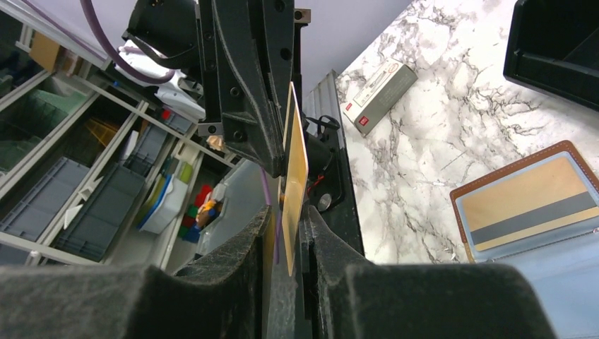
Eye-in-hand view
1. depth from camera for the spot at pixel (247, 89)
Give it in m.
about 0.18 meters
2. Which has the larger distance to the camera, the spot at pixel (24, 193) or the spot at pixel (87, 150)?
the spot at pixel (87, 150)
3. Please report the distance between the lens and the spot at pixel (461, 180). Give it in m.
about 0.31 meters
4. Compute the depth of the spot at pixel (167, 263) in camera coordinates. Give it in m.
about 2.12 meters
